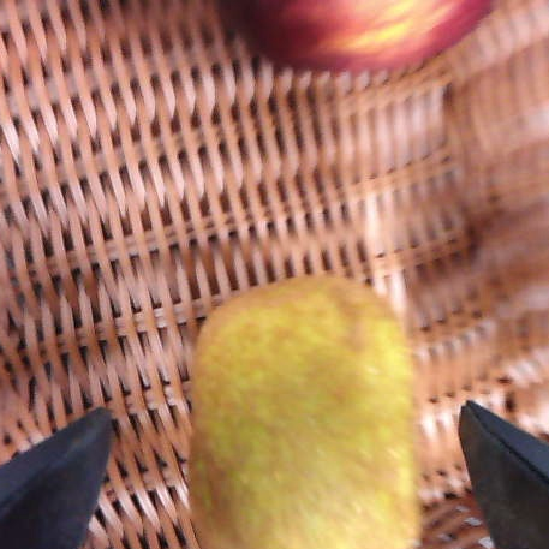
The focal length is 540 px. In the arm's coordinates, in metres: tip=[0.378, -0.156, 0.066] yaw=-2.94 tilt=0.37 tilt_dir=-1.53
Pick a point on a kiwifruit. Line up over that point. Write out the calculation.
Kiwifruit: at (303, 421)
Where the gripper would land: (292, 420)
Gap right in the image ≈ 0.001 m
Gap up in the image ≈ 0.004 m
Image right, in the arm's axes = (cos(yaw), sin(yaw)) = (cos(-2.94), sin(-2.94)) = (-0.980, -0.200)
Image up, in the arm's axes = (-sin(yaw), cos(yaw)) = (0.200, -0.980)
Move = gap right × image right + gap up × image up = 0.001 × (-0.980, -0.200) + 0.004 × (0.200, -0.980) = (0.000, -0.004) m
Target = tip + move = (0.378, -0.156) + (0.000, -0.004) = (0.378, -0.160) m
Distance to move = √(0.000² + (-0.004)²) = 0.004 m
Lined up already (within 0.02 m)? 0.004 < 0.02, so yes
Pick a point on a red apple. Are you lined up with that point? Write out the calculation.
Red apple: at (357, 24)
Where the gripper would land: (292, 420)
Gap right in the image ≈ 0.013 m
Gap up in the image ≈ 0.082 m
Image right, in the arm's axes = (cos(yaw), sin(yaw)) = (cos(-2.94), sin(-2.94)) = (-0.980, -0.200)
Image up, in the arm's axes = (-sin(yaw), cos(yaw)) = (0.200, -0.980)
Move = gap right × image right + gap up × image up = 0.013 × (-0.980, -0.200) + 0.082 × (0.200, -0.980) = (0.004, -0.083) m
Target = tip + move = (0.378, -0.156) + (0.004, -0.083) = (0.382, -0.239) m
Distance to move = √(0.004² + (-0.083)²) = 0.083 m
Lined up (within 0.02 m)? 0.083 ≥ 0.02, so no
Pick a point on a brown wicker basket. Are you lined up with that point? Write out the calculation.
Brown wicker basket: at (75, 180)
Where the gripper would land: (292, 420)
Gap right in the image ≈ -0.056 m
Gap up in the image ≈ 0.059 m
Image right, in the arm's axes = (cos(yaw), sin(yaw)) = (cos(-2.94), sin(-2.94)) = (-0.980, -0.200)
Image up, in the arm's axes = (-sin(yaw), cos(yaw)) = (0.200, -0.980)
Move = gap right × image right + gap up × image up = -0.056 × (-0.980, -0.200) + 0.059 × (0.200, -0.980) = (0.067, -0.047) m
Target = tip + move = (0.378, -0.156) + (0.067, -0.047) = (0.445, -0.203) m
Distance to move = √(0.067² + (-0.047)²) = 0.082 m
Lined up (within 0.02 m)? 0.082 ≥ 0.02, so no
